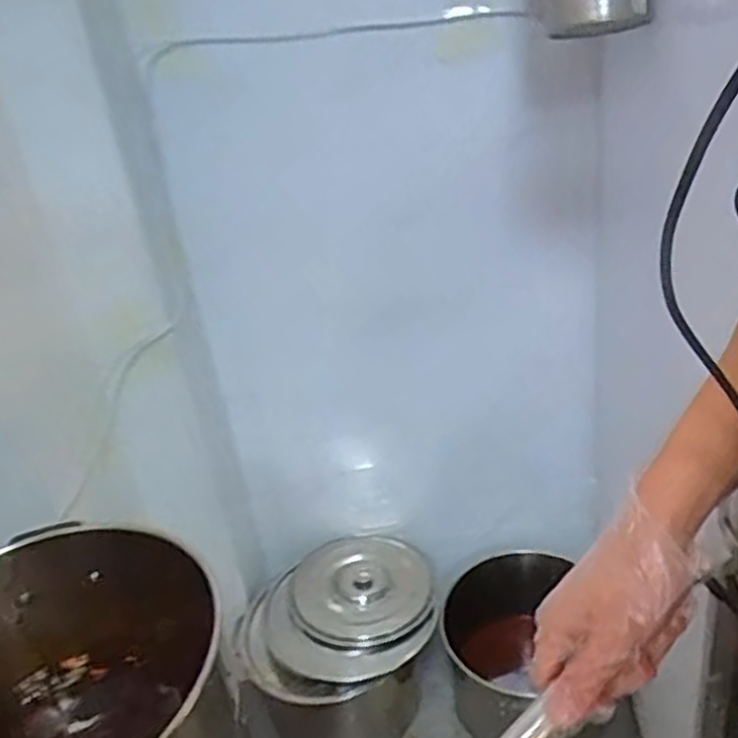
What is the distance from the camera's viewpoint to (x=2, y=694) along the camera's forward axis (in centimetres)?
91.4

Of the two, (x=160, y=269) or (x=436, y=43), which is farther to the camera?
(x=160, y=269)

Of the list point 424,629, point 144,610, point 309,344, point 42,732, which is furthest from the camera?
point 309,344

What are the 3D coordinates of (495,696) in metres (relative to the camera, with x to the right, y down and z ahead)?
(0.234, 0.604, 1.379)

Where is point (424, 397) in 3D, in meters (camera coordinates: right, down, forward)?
(0.125, 0.062, 1.636)

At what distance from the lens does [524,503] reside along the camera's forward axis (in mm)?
1655

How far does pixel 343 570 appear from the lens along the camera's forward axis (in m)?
1.558

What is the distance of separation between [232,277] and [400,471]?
568mm

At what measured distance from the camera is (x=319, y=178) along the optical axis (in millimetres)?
1364

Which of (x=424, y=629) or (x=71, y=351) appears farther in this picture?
(x=424, y=629)

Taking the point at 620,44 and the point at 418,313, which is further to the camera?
the point at 418,313

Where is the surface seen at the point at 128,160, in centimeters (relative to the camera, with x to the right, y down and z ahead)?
(-32.3, -28.0, 99.1)

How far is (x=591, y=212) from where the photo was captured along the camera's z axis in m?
1.258

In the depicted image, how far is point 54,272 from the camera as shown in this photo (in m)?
1.077

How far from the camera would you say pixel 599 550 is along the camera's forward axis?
1.521ft

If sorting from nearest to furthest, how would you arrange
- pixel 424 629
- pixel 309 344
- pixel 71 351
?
1. pixel 71 351
2. pixel 424 629
3. pixel 309 344

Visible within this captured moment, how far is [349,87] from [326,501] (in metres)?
0.958

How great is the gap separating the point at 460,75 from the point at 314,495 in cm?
99.9

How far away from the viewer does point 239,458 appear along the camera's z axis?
1650mm

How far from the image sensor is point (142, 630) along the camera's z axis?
39.08 inches

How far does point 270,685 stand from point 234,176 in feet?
2.972

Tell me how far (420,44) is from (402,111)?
204 millimetres

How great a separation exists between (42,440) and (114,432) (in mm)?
125
